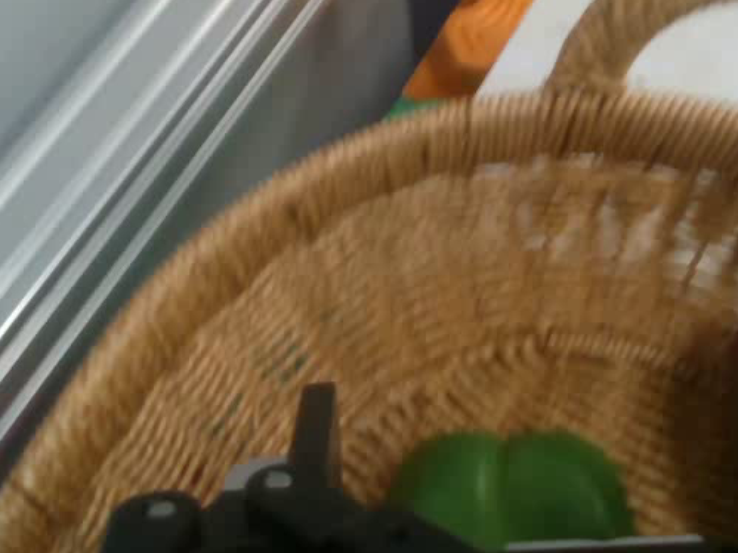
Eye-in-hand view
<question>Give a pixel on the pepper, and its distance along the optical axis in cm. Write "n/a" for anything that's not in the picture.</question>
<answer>(513, 485), 21.2 cm</answer>
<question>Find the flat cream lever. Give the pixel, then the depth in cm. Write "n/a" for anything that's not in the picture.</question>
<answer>n/a</answer>
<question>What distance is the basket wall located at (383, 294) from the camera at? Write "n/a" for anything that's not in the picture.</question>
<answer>27.7 cm</answer>
